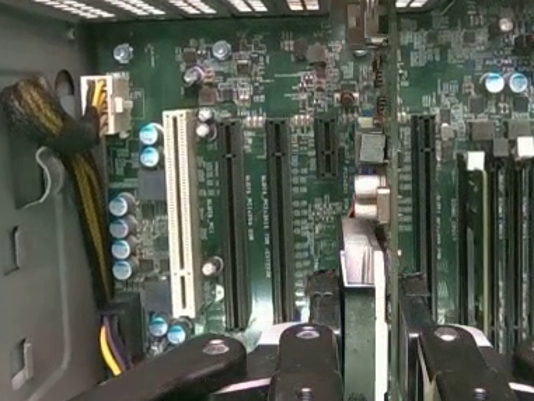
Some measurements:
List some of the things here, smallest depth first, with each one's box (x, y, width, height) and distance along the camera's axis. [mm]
1. white expansion slot: [163, 109, 39, 209], 223 mm
2. black expansion slot: [411, 115, 28, 199], 228 mm
3. blue capacitor: [481, 73, 24, 21], 228 mm
4. blue capacitor: [506, 73, 22, 21], 230 mm
5. blue capacitor: [139, 122, 25, 24], 230 mm
6. black expansion slot: [314, 115, 25, 64], 230 mm
7. blue capacitor: [139, 146, 22, 24], 230 mm
8. blue capacitor: [108, 192, 28, 25], 231 mm
9. black expansion slot: [265, 119, 31, 203], 231 mm
10. blue capacitor: [108, 216, 29, 22], 232 mm
11. blue capacitor: [111, 237, 25, 22], 232 mm
12. blue capacitor: [112, 258, 25, 24], 232 mm
13. blue capacitor: [147, 314, 23, 24], 235 mm
14. blue capacitor: [167, 322, 21, 23], 235 mm
15. black expansion slot: [503, 158, 23, 194], 236 mm
16. black expansion slot: [219, 121, 32, 208], 239 mm

